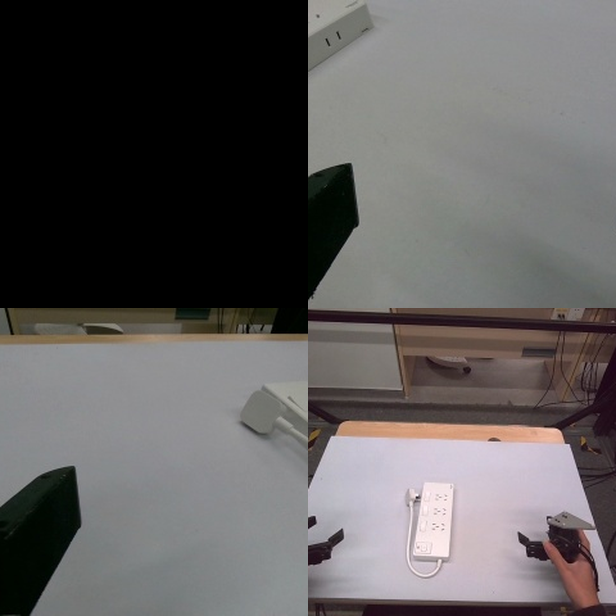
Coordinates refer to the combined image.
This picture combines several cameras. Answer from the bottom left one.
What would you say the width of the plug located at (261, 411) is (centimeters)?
approximately 3.3 cm

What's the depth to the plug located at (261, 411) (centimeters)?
approximately 27.8 cm

